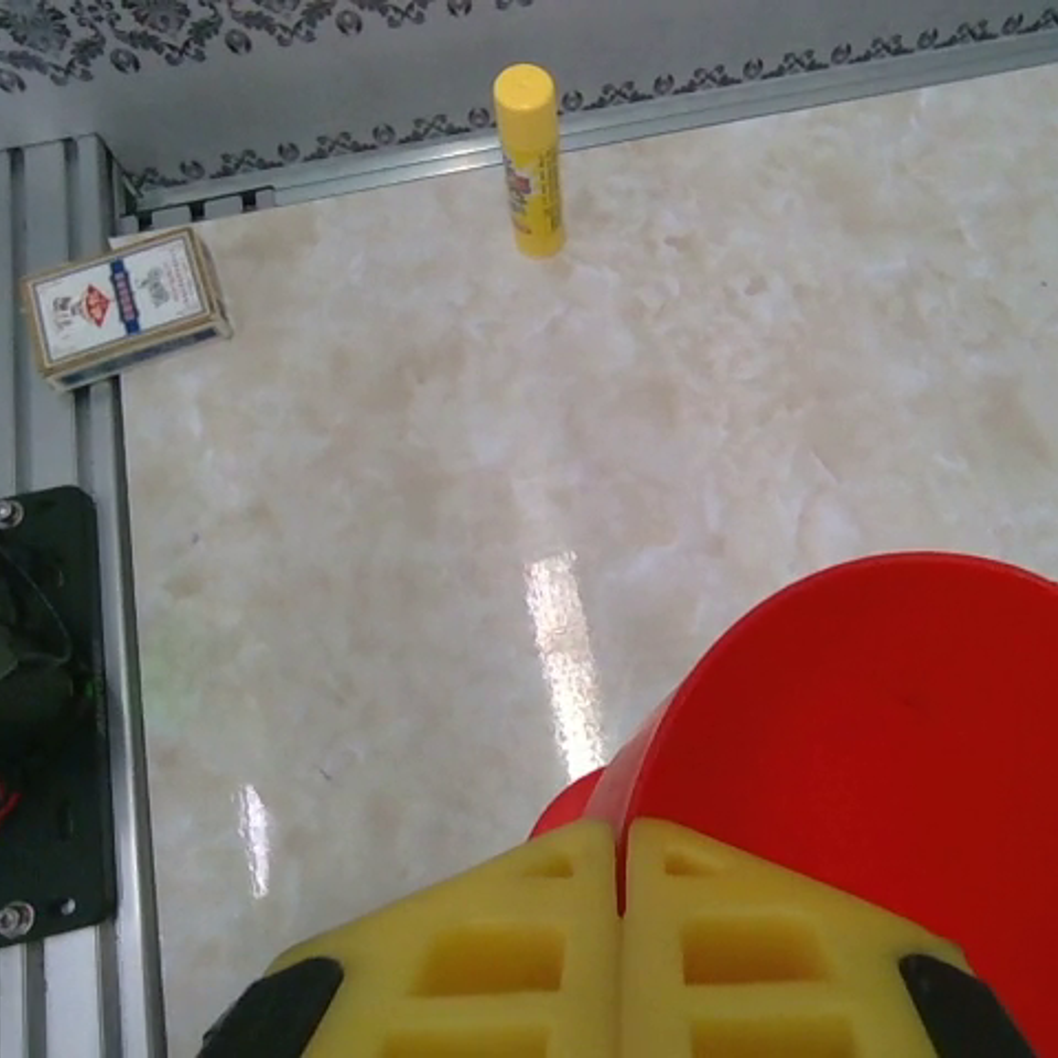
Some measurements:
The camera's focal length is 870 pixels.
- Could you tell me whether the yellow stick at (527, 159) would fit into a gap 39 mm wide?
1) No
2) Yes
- 2)
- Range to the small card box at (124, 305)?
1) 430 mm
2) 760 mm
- 1)
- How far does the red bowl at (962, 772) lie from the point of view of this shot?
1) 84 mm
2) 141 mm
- 2)
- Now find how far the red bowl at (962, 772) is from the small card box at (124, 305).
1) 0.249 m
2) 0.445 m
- 2)
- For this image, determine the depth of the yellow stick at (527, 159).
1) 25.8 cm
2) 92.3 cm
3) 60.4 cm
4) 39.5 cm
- 4)
